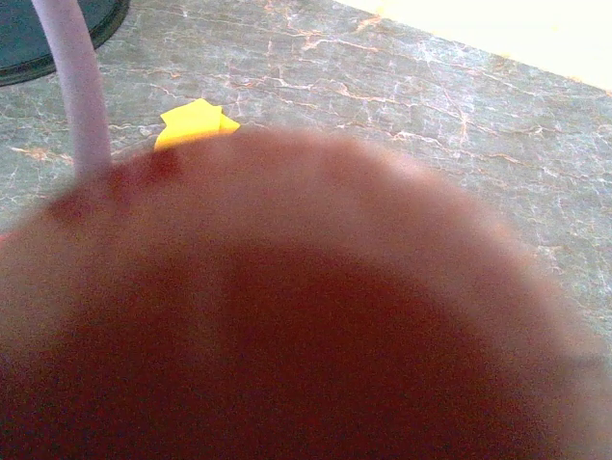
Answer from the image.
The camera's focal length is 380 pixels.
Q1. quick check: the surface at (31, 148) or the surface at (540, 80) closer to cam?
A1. the surface at (31, 148)

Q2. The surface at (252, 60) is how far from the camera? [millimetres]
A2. 358 mm

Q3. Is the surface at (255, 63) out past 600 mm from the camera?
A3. nope

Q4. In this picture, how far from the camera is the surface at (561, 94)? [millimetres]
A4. 354 mm

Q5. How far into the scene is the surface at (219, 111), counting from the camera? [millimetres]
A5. 322 mm

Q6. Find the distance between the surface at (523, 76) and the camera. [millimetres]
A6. 365 mm

